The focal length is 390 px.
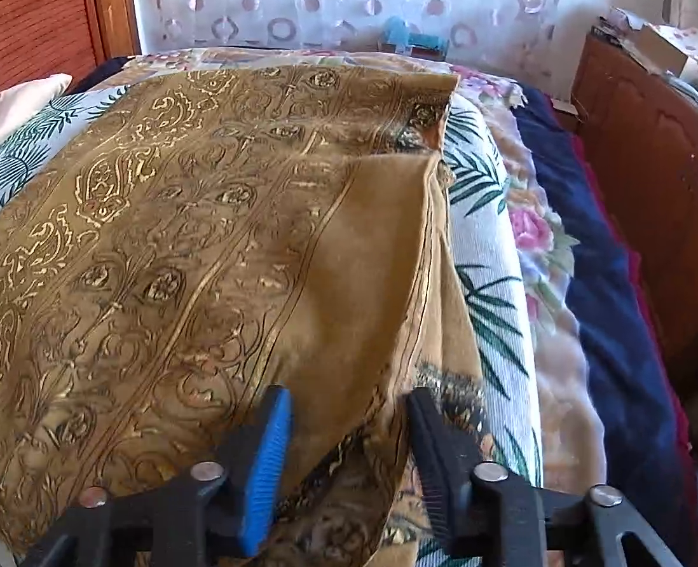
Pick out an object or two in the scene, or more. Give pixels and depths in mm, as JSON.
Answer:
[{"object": "floral quilt", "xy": [533, 234], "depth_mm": 631}, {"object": "navy blanket", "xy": [599, 311], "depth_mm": 520}]

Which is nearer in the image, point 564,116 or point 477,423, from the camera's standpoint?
point 477,423

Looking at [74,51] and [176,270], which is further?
[74,51]

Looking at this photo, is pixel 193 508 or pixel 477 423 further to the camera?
pixel 477 423

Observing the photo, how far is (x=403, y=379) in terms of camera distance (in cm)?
12.2

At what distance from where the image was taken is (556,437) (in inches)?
15.23

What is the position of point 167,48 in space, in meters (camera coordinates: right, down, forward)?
(-1.044, -1.375, 1.822)

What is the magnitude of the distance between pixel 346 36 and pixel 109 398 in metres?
2.047

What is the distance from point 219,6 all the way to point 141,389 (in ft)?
7.236

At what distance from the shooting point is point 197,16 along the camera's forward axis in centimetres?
167.3

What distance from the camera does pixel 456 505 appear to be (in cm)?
6.7

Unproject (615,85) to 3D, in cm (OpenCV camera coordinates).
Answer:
(114.0, -86.8, 125.8)

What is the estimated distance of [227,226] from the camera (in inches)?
7.34

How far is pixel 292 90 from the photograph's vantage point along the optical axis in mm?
269

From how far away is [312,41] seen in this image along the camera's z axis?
5.753 ft

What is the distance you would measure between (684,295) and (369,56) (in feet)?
4.133

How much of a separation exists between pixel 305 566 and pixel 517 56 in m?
2.117

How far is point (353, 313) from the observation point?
147 millimetres
